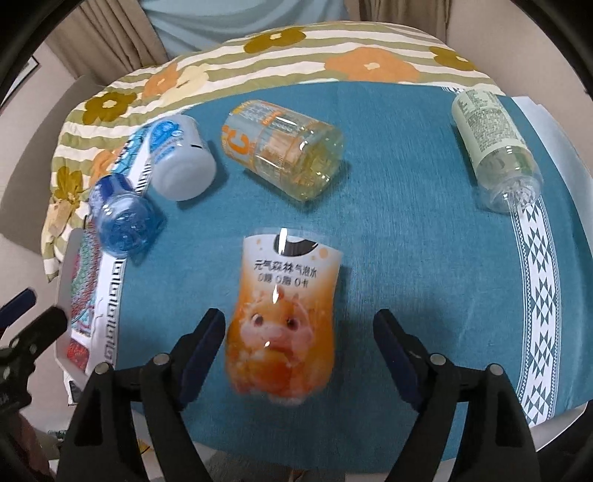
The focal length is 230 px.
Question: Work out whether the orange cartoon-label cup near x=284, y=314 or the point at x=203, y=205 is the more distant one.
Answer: point at x=203, y=205

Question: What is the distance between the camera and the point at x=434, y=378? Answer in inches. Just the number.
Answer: 2.4

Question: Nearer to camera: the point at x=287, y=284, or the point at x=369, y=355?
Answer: point at x=287, y=284

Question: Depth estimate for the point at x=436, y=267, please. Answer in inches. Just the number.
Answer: 5.6

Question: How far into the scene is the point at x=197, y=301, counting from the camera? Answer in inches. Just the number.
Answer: 6.7

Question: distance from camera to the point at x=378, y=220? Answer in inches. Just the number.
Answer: 6.3

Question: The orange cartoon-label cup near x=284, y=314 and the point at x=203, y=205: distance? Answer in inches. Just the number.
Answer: 5.7

